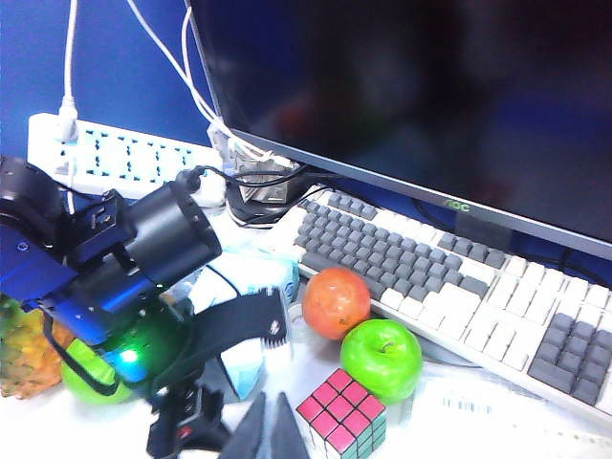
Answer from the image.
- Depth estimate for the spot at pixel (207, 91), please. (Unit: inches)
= 31.4
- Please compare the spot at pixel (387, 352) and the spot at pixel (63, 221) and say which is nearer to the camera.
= spot at pixel (63, 221)
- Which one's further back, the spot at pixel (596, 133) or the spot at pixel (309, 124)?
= spot at pixel (309, 124)
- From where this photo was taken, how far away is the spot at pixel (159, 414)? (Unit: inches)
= 11.8
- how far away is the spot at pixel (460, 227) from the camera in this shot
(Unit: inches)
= 21.2
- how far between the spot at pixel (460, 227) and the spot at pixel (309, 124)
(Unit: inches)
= 9.2
